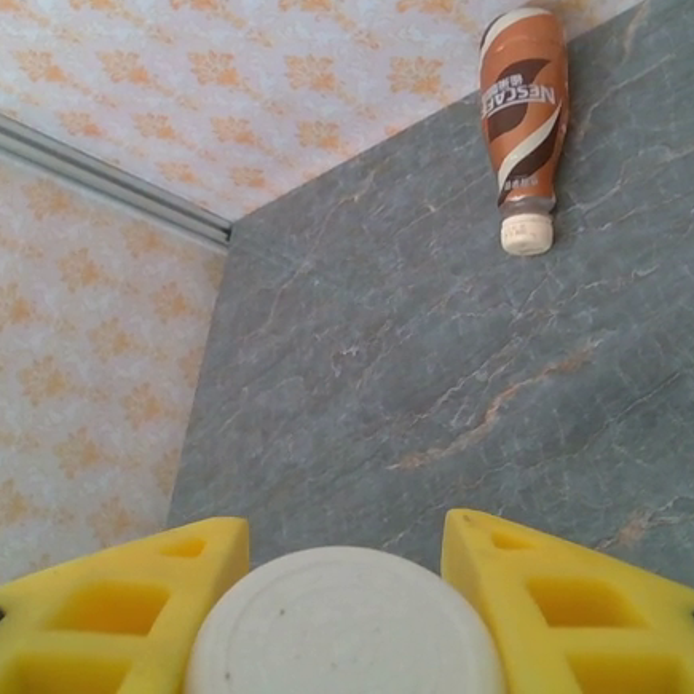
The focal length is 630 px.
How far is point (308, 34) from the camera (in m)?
0.514
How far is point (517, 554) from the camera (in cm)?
7.6
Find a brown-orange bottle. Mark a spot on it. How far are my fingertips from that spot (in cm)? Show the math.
Where the fingertips would meet: at (347, 540), depth ≈ 9.3 cm
Brown-orange bottle: at (524, 104), depth ≈ 40.1 cm
Forward = object depth − fingertip depth = 40.1 − 9.3 = 30.8 cm
Right of the fingertips ≈ 11.5 cm
Down from the fingertips ≈ -16.5 cm
Straight-line distance = √(forward² + right² + down²) = √(30.8² + 11.5² + (-16.5)²) = 36.8 cm
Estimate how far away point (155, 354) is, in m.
0.814
